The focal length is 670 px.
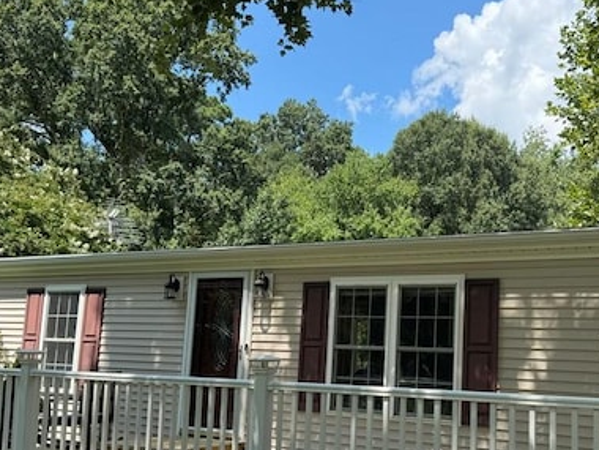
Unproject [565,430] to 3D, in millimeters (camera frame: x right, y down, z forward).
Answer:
(2308, 1778, 5502)

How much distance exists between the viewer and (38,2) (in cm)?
2254

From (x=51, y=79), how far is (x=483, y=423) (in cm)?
2061

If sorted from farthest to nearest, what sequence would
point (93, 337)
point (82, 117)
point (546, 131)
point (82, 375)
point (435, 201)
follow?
point (546, 131)
point (435, 201)
point (82, 117)
point (93, 337)
point (82, 375)

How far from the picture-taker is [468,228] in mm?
26290

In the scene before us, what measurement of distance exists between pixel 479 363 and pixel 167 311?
157 inches

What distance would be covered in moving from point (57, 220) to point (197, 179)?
6.18 meters

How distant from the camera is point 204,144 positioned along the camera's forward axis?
898 inches

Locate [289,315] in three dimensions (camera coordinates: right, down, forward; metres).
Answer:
(-0.11, 1.00, 7.44)

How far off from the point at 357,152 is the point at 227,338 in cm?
2257

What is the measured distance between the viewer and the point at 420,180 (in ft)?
91.8

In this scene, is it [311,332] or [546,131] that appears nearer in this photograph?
[311,332]

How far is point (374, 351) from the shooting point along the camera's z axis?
6.76 m

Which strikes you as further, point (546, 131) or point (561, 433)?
point (546, 131)

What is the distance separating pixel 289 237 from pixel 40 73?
31.1ft

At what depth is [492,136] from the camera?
2847 centimetres

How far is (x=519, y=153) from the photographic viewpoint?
99.0ft

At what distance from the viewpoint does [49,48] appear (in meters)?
22.8

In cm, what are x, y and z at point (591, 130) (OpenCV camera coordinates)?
(623, -202, 1393)

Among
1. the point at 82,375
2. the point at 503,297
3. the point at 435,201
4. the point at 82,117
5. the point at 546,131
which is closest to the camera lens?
the point at 82,375

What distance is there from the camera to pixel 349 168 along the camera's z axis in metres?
27.1

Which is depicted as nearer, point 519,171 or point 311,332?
point 311,332

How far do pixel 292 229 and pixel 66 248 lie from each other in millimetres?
8938
